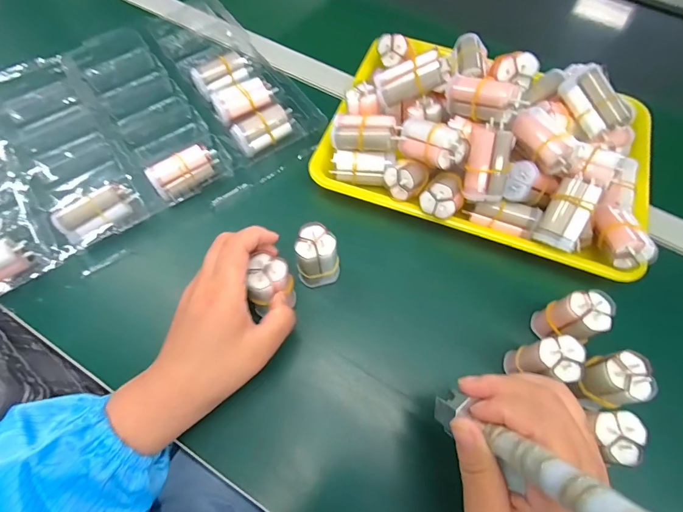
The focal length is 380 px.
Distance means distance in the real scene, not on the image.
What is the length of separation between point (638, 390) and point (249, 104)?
1.462 ft

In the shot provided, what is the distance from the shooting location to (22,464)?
0.743 feet

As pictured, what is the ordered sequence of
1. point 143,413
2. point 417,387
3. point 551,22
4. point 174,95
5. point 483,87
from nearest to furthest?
point 143,413, point 483,87, point 417,387, point 174,95, point 551,22

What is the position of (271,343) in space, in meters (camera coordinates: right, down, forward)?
(-0.052, 0.065, 0.285)

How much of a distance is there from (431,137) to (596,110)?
6.48 inches

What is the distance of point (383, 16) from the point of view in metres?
1.77

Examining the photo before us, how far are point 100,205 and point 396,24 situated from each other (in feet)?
6.21

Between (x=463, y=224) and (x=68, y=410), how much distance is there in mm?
370

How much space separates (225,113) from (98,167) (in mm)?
155

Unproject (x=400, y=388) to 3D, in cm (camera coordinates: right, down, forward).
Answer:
(6.5, 14.7, 42.4)

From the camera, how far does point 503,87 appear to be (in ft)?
1.08

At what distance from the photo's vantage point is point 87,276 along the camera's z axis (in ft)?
1.22

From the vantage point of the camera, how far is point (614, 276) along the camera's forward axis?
357 mm

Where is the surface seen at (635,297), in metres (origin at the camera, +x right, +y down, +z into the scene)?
(0.365, 0.052, 0.476)

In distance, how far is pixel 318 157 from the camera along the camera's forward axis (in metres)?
0.41

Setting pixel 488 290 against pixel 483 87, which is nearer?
pixel 483 87

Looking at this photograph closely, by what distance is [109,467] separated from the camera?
246 millimetres

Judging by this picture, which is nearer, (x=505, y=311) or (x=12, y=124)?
(x=505, y=311)

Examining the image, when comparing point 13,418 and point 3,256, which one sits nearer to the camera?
point 13,418

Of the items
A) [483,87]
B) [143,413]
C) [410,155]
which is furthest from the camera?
[410,155]

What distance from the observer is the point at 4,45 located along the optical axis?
0.76m

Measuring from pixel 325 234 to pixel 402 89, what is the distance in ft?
0.57

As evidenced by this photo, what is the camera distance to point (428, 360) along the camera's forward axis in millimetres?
423
